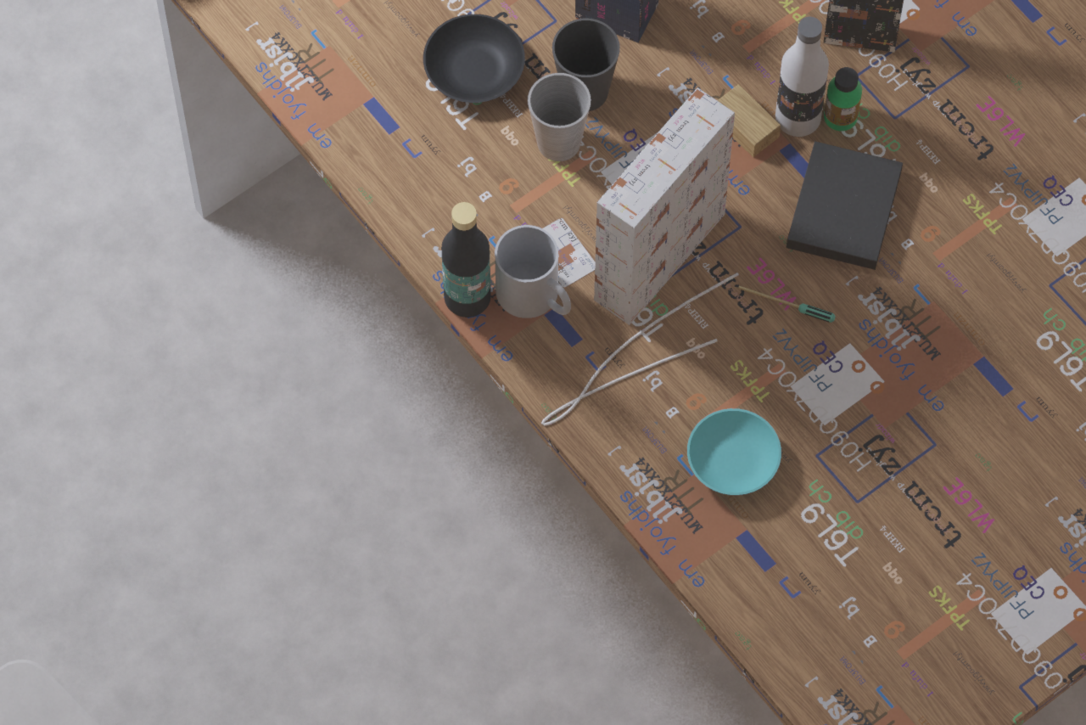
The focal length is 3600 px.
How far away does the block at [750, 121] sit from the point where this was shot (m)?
4.67 m
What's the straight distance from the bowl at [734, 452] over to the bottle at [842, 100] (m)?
0.49 m
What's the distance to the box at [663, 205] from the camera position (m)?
4.38 m
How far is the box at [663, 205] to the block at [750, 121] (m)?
0.33 m
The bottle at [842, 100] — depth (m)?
4.63 m
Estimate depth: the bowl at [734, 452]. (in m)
4.50 m
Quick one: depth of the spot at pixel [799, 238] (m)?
4.61 m
